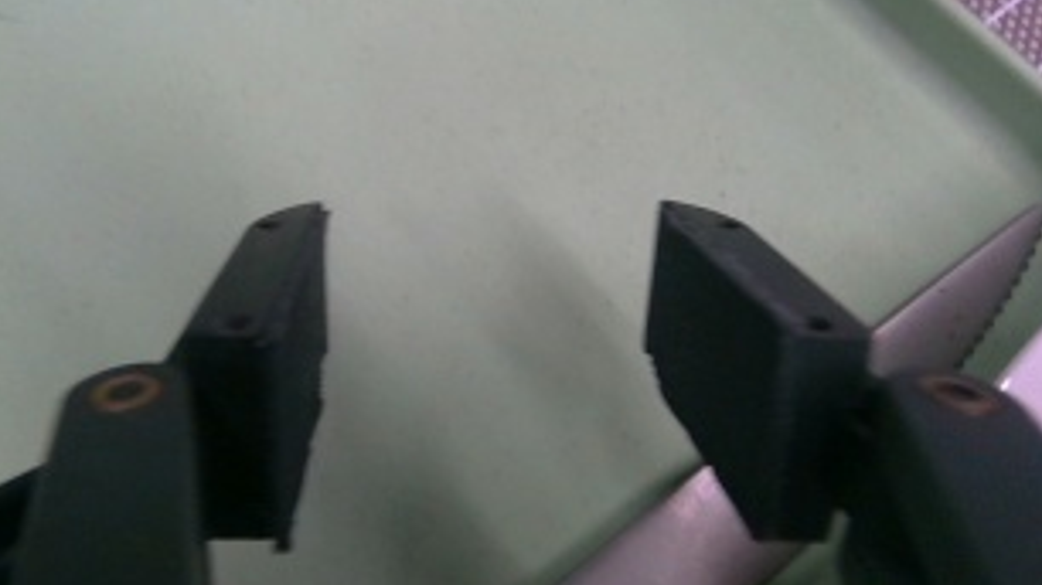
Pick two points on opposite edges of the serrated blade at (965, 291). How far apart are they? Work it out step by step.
Actual span ~ 1.1 cm
Opposite edges: (950, 272), (991, 323)
Span in the image = sqrt((991 - 950)**2 + (323 - 272)**2) = 65 px
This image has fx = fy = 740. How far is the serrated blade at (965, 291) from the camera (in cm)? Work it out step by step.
Distance = focal length * actual span / span in the image = 740 * 1.1 / 65 = 12.5 cm
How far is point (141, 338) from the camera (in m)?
0.149
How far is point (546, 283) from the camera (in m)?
0.142
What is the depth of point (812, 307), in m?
0.073
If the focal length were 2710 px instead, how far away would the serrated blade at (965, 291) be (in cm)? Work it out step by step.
Distance = focal length * actual span / span in the image = 2710 * 1.1 / 65 = 45.9 cm
